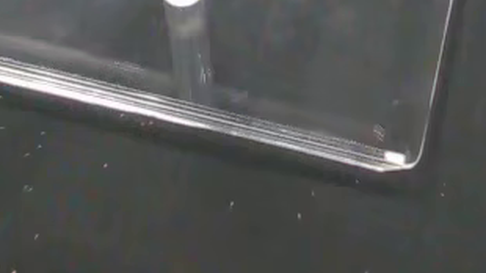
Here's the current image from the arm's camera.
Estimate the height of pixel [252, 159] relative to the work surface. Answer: Roughly 0 mm
